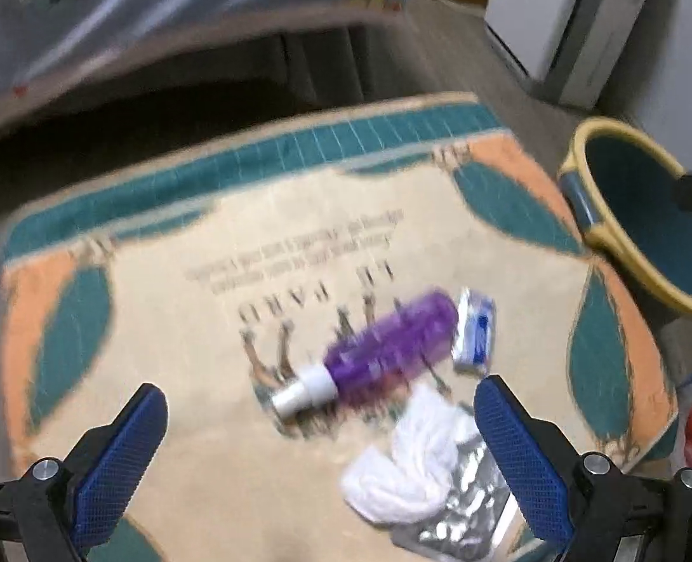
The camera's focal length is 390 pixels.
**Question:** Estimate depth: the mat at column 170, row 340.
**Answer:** 24.1 cm

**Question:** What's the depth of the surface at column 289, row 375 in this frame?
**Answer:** 24.0 cm

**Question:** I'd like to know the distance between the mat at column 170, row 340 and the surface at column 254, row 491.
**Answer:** 11.3 cm

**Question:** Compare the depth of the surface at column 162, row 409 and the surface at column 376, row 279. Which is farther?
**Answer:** the surface at column 376, row 279

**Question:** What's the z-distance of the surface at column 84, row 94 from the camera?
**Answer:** 46.3 cm

